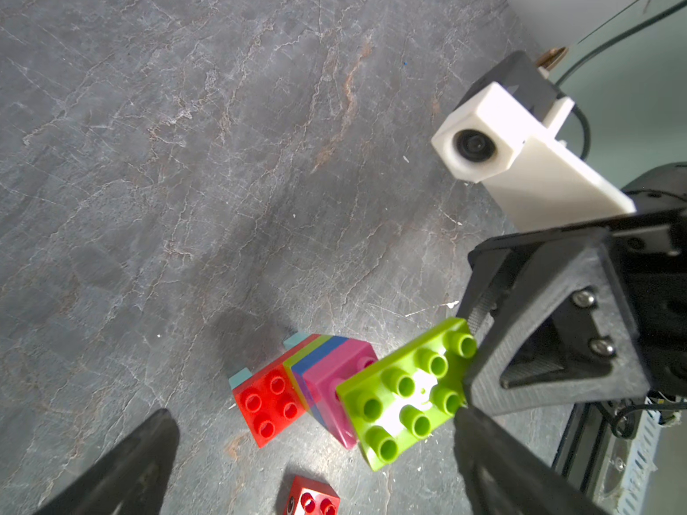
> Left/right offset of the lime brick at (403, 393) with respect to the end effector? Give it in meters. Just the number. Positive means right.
0.035
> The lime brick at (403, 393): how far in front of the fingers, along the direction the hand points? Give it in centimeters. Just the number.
1.9
